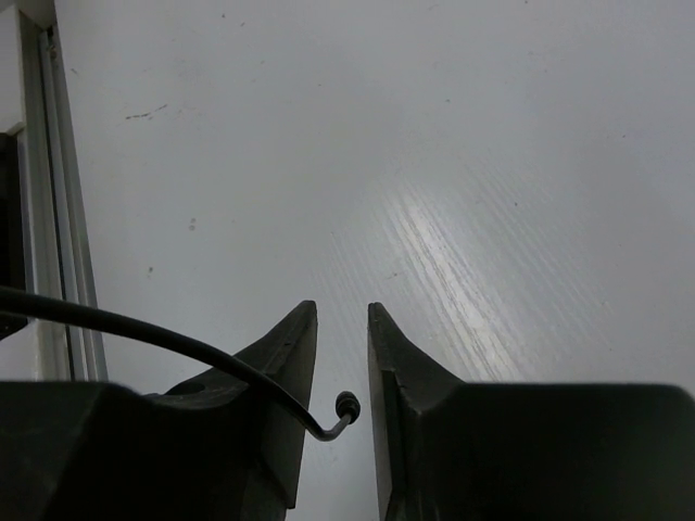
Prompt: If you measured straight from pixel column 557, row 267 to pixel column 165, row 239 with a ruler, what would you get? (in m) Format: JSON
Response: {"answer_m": 0.237}

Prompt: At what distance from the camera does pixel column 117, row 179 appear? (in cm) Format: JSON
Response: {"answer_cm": 31.9}

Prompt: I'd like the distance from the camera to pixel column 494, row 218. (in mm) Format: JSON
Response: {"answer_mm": 216}

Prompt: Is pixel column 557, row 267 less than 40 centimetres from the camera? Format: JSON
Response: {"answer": true}

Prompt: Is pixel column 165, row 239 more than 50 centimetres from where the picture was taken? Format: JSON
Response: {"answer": false}

